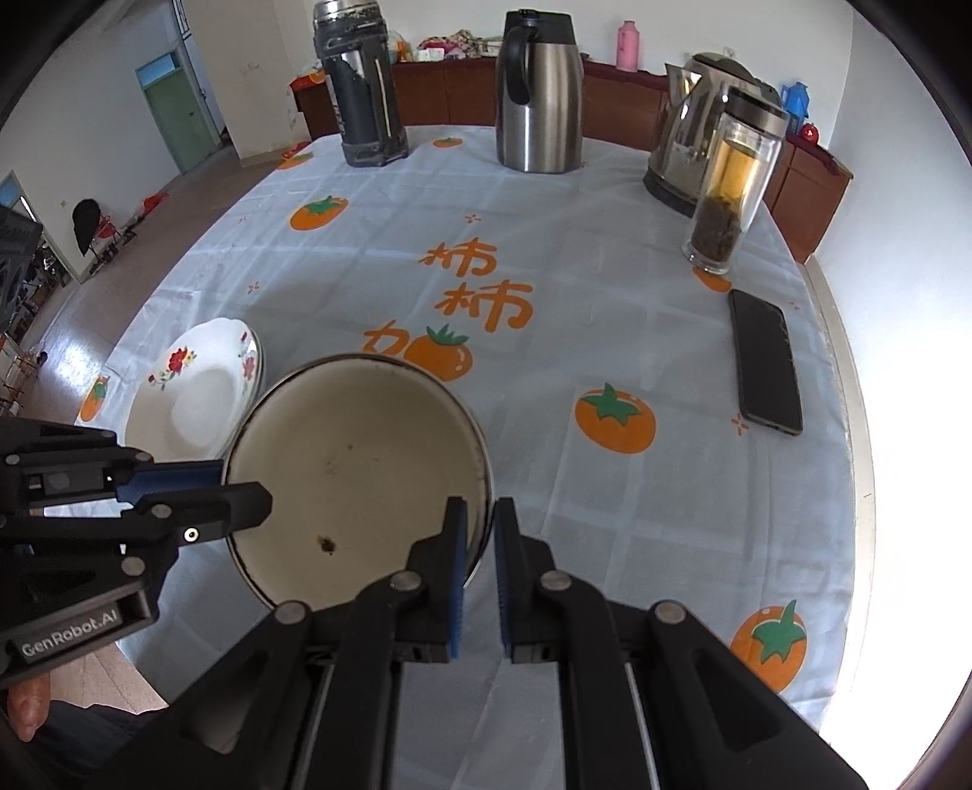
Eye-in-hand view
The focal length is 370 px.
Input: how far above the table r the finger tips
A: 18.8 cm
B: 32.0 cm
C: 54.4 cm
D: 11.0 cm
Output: D: 11.0 cm
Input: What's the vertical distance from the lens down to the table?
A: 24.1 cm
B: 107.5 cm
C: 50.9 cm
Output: A: 24.1 cm
